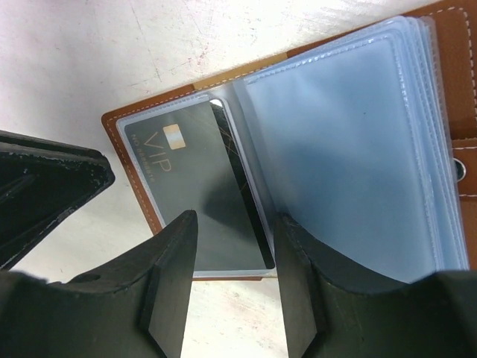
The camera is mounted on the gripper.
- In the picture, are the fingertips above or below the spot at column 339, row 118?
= below
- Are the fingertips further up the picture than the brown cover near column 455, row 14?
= no
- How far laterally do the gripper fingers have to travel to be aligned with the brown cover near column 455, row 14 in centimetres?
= 6.7 to the right
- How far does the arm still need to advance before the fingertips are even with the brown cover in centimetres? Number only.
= 1.6
